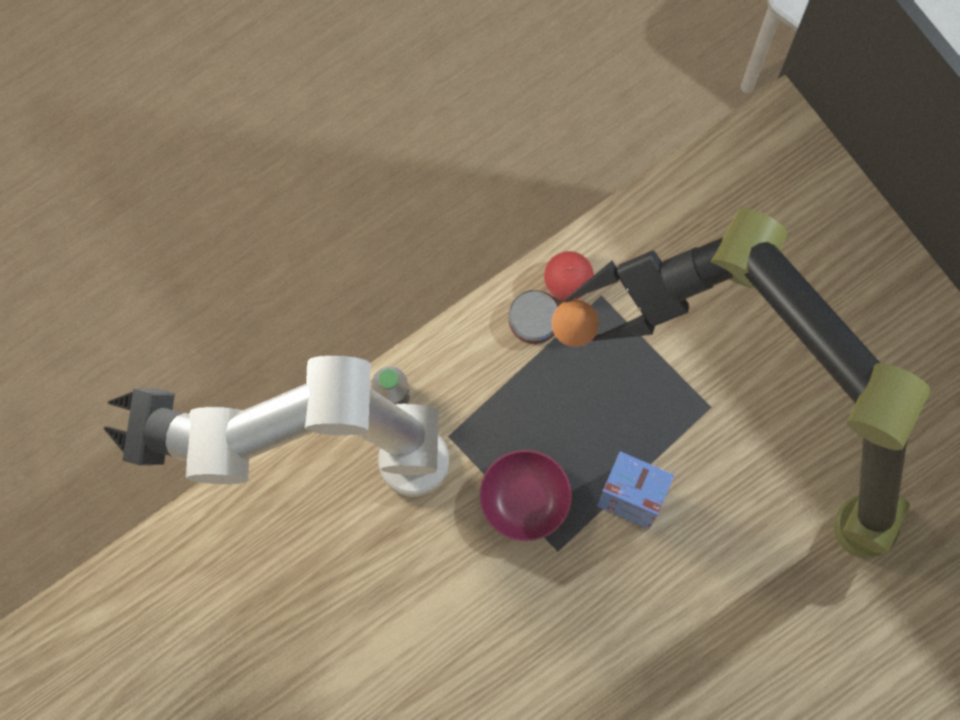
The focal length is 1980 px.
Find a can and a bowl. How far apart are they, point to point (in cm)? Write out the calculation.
Can: pixel (532, 316), depth ≈ 319.5 cm
Bowl: pixel (525, 495), depth ≈ 316.0 cm
Offset in the image plane ≈ 28.7 cm
Depth offset = 319.5 − 316.0 = 3.5 cm
Straight-line distance = √(offset in the image plane² + depth offset²) = √(28.7² + 3.5²) = 28.9 cm
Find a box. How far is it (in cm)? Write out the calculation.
Location: (635, 490)
Opposite edges: (608, 478), (662, 502)
Apparent span = √((662 − 608)² + (502 − 478)²) = 59 px
True span ≈ 9.0 cm
Distance from the camera = focal length × true span ÷ apparent span = 1980 × 9.0 ÷ 59 = 302.0 cm
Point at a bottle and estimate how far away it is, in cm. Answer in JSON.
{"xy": [391, 385], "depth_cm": 306.7}
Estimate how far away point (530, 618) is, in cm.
312.0
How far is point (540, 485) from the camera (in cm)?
316.4
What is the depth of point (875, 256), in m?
3.253
